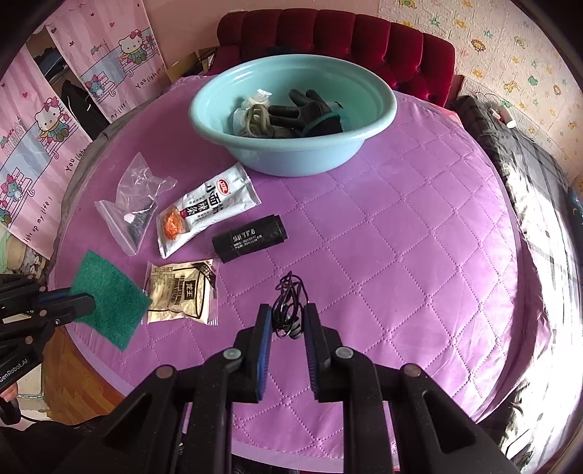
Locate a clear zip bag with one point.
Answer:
(135, 208)

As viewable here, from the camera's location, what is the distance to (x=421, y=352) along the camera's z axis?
0.186 meters

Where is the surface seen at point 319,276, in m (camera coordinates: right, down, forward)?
(0.033, 0.025, 0.231)

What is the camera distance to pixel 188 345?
215 mm

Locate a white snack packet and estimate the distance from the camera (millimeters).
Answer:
[204,212], 253 millimeters

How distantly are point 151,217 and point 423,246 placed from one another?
36.2 centimetres

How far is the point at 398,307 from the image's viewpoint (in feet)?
0.680

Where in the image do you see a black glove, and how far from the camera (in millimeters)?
(310, 113), 244 millimeters

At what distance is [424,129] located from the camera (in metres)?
0.310

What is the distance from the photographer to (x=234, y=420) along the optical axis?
0.593 feet

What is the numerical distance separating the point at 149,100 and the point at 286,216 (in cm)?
53.9

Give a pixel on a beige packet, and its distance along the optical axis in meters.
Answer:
[180,295], 0.221 meters

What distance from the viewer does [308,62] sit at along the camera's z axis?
0.280 meters

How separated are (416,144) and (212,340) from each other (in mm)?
408

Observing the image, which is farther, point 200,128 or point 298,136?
point 298,136

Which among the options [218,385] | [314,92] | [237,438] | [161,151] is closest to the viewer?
[218,385]

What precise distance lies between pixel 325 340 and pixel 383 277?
0.521 feet

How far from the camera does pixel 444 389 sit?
0.166 m

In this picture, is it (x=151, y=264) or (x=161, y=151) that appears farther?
(x=161, y=151)

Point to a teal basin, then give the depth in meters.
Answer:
(292, 157), 0.224 meters

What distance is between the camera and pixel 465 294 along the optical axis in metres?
0.200

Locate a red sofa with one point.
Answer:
[346,40]

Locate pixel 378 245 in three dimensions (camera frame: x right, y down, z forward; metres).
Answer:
(0.101, -0.008, 0.237)
